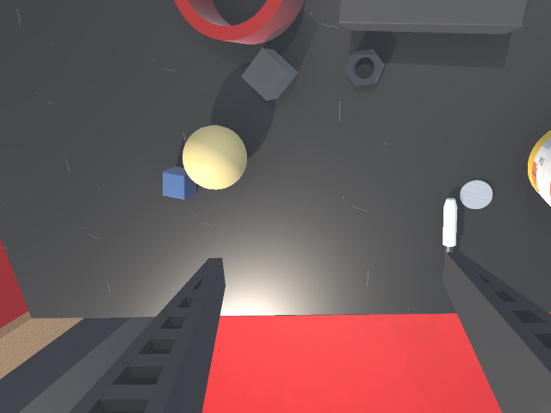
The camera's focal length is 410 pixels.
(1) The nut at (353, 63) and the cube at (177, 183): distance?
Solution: about 19.2 centimeters
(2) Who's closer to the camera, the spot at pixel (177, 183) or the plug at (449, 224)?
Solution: the plug at (449, 224)
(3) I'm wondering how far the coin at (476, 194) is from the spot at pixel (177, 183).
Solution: about 26.2 centimeters
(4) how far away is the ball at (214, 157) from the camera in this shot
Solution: about 34.1 centimeters
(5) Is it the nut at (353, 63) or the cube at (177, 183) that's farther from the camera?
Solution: the cube
